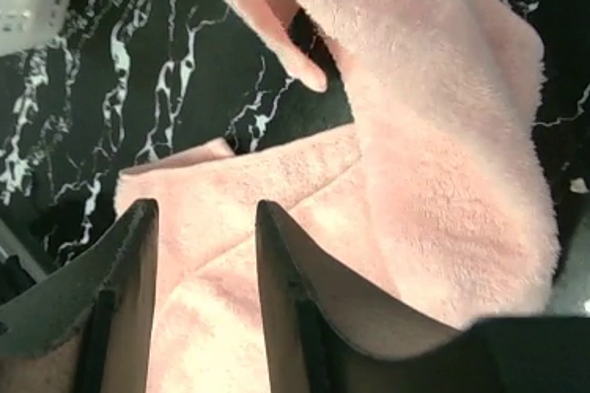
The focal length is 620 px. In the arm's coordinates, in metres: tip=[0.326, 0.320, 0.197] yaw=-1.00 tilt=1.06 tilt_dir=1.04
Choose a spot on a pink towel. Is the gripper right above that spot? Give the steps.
Pink towel: at (424, 195)
Going straight down, the gripper lands at: (424, 184)
Gap right in the picture ≈ 0.000 m
Gap up in the picture ≈ -0.004 m
Picture right, in the arm's axes = (cos(yaw), sin(yaw)) = (cos(-1.00), sin(-1.00)) = (0.540, -0.841)
Picture up, in the arm's axes = (-sin(yaw), cos(yaw)) = (0.841, 0.540)
Move = gap right * picture right + gap up * picture up = 0.000 * (0.540, -0.841) + (-0.004) * (0.841, 0.540) = (-0.003, -0.002) m
New position = tip + move = (0.326, 0.320) + (-0.003, -0.002) = (0.323, 0.318) m
Length of the move = sqrt((-0.003)^2 + (-0.002)^2) = 0.004 m
Lined up (within 0.02 m)? 0.004 < 0.02, so yes
